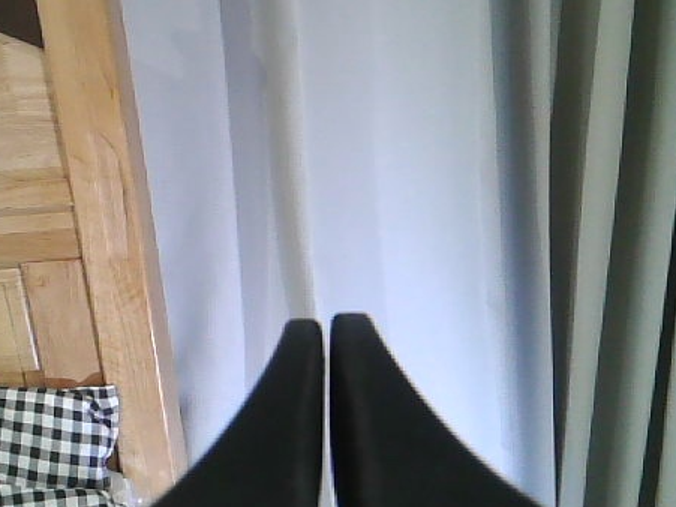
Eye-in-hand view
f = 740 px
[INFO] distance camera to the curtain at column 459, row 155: 84.8 cm
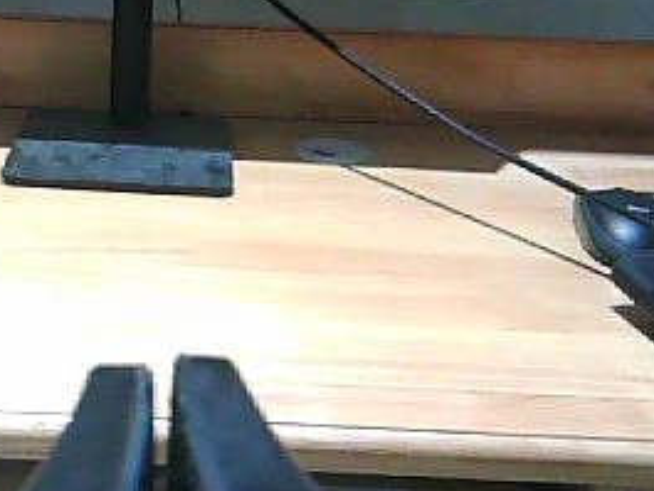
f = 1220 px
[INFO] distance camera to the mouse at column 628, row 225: 85.0 cm
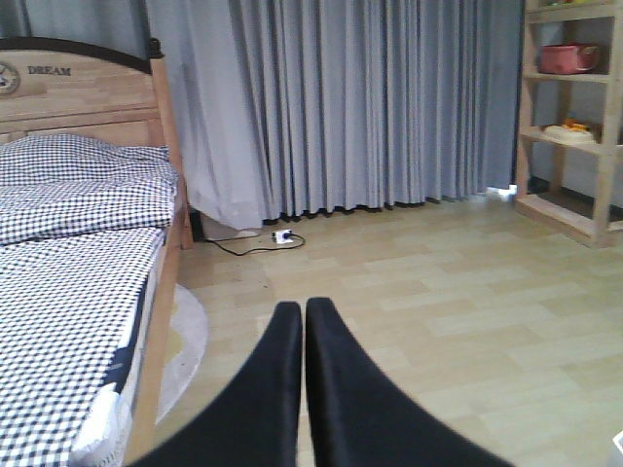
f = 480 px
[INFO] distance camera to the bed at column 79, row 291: 125.0 cm
